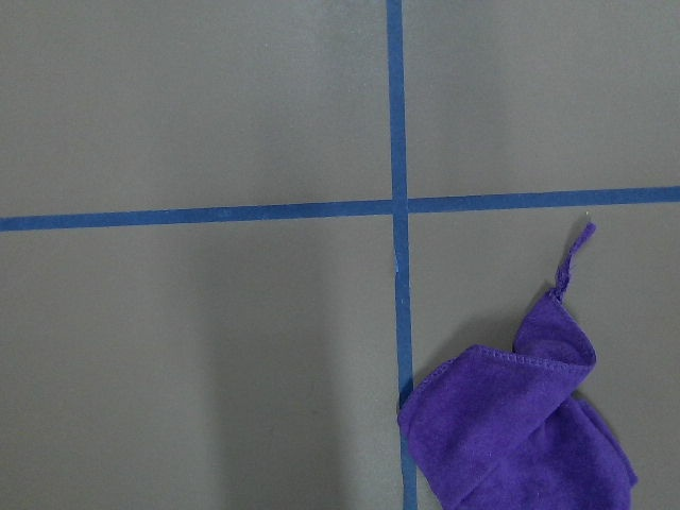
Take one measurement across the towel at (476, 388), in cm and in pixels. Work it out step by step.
Actual size ~ 11.3 cm
Edge pixels: (406, 400), (592, 369)
Size in the image = sqrt((592 - 406)**2 + (400 - 369)**2) = 189 px
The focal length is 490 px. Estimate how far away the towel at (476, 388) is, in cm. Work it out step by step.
Distance = focal length * actual size / size in the image = 490 * 11.3 / 189 = 29.3 cm
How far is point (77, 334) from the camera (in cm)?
34.9
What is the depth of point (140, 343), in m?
0.346
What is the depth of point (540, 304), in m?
0.319
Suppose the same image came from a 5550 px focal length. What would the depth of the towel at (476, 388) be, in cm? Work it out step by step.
Distance = focal length * actual size / size in the image = 5550 * 11.3 / 189 = 331.8 cm
